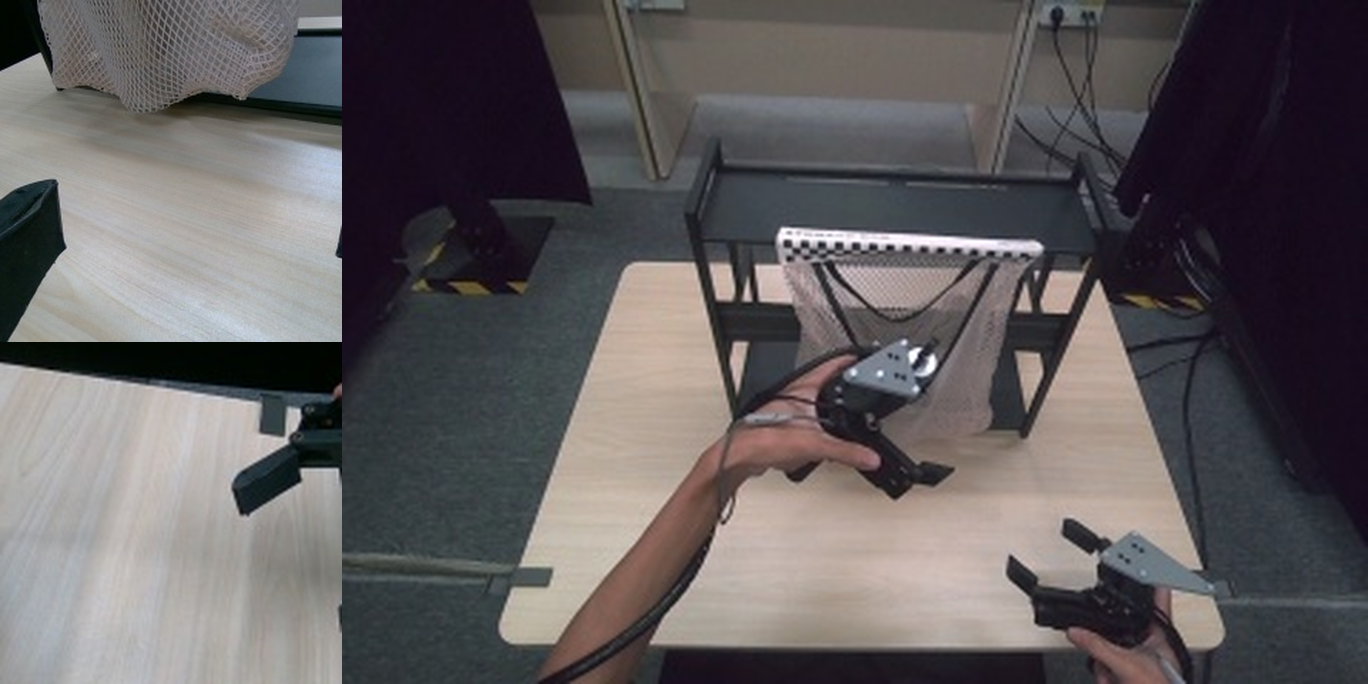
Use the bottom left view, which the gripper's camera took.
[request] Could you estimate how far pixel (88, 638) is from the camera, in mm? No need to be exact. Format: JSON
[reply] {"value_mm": 334}
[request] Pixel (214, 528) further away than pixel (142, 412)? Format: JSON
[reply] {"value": false}
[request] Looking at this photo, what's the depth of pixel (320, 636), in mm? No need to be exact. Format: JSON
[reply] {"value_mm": 353}
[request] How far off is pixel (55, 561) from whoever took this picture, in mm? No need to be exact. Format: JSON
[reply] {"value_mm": 367}
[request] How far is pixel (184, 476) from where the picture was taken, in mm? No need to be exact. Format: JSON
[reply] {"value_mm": 430}
